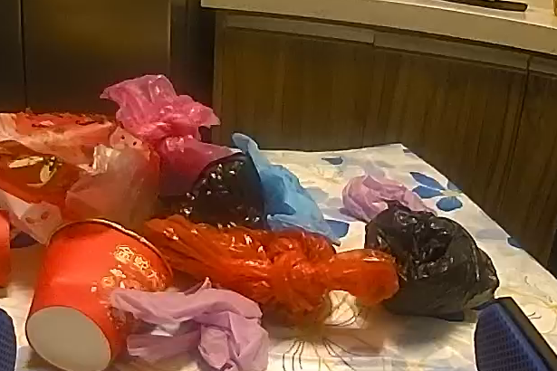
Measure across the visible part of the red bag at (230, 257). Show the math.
Real size ≈ 15.4 cm
Edges: (145, 234), (385, 299)
Apparent size = √((385 - 145)² + (299 - 234)²) = 249 px
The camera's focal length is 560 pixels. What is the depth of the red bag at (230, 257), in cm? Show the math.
Depth = focal length × real size / apparent size = 560 × 15.4 / 249 = 34.6 cm
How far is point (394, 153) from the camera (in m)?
0.733
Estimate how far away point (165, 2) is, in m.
0.983
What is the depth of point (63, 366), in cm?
29.2
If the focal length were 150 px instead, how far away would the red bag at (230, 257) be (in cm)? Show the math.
Depth = focal length × real size / apparent size = 150 × 15.4 / 249 = 9.3 cm
